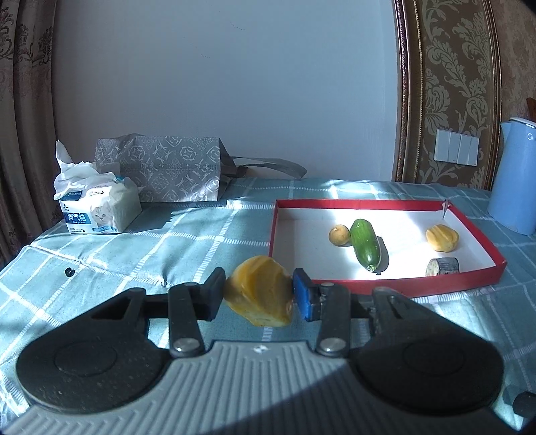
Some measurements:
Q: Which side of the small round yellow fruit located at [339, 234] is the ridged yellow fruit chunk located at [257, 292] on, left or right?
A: left
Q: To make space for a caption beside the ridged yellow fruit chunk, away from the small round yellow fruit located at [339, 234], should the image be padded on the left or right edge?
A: left
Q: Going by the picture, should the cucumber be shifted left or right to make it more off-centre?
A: right
